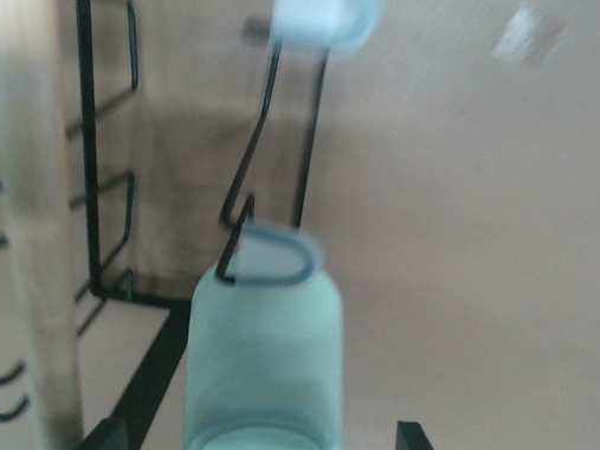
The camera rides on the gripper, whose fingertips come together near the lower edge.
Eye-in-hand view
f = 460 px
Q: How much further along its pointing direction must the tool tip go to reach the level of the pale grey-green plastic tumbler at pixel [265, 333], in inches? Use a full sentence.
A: Looking down the gripper's axis, the fingertips are behind the pale grey-green plastic tumbler at pixel [265, 333] by 1.0 in.
